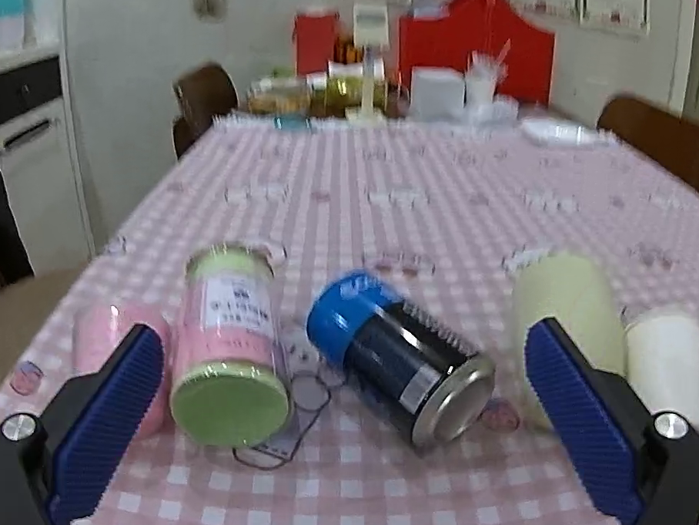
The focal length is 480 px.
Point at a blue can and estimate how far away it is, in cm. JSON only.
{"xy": [416, 370], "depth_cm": 23.7}
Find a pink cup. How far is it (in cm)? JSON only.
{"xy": [100, 324], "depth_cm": 25.3}
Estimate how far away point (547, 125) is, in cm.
88.3
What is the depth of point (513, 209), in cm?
57.2
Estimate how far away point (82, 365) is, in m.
0.23
